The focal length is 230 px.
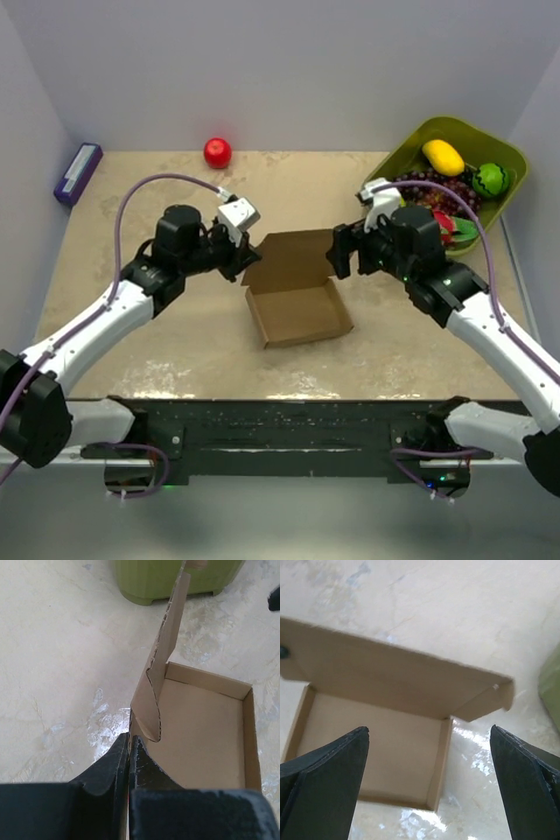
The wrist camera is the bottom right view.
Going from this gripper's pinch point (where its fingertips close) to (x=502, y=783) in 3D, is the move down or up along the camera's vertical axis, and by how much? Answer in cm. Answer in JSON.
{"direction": "down", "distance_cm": 2.5}

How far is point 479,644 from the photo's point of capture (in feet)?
1.295

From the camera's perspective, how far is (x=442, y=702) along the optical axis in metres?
0.278

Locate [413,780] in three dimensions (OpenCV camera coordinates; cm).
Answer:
(-1.0, 12.0, 34.1)

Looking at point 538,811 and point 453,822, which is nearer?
point 538,811

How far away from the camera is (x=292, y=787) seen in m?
0.069

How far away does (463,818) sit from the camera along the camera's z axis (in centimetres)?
33.5

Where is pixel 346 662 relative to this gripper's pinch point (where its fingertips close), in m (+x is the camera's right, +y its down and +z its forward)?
(-0.076, -0.056, 0.074)

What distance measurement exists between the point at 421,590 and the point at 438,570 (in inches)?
2.12

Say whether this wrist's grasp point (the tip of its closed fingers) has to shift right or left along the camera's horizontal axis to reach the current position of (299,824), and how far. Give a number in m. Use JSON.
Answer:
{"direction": "left", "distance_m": 0.044}

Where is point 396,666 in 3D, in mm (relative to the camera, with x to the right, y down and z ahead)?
(-21, -30, 211)

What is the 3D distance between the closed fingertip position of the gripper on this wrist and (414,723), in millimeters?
205

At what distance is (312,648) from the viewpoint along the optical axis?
20.9cm

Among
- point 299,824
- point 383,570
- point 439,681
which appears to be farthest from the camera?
point 383,570

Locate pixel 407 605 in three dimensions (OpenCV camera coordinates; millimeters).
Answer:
(-22, -178, 435)

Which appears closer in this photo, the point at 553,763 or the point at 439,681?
the point at 553,763

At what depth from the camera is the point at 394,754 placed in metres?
0.344

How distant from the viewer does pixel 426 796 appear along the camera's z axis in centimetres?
33.9

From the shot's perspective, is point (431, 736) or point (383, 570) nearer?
point (431, 736)

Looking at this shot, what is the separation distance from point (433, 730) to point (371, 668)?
16.6 cm

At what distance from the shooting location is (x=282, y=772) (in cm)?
7.6

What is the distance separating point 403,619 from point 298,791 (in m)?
0.399

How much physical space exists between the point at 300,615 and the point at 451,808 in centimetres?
45.5

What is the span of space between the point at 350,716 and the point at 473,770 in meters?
0.202

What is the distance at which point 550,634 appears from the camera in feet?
1.245

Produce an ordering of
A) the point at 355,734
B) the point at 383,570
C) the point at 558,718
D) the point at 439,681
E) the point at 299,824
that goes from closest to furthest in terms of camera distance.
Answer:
1. the point at 299,824
2. the point at 355,734
3. the point at 439,681
4. the point at 558,718
5. the point at 383,570

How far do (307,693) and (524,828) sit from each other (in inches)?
11.74
